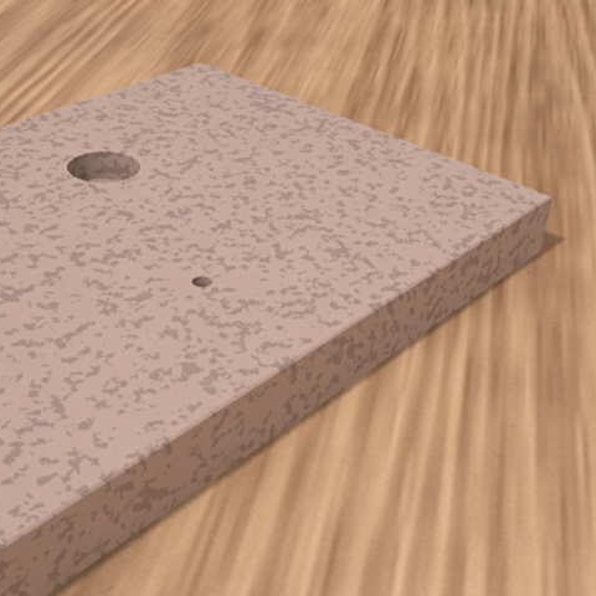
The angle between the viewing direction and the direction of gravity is 58°.
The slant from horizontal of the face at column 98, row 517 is 90°.
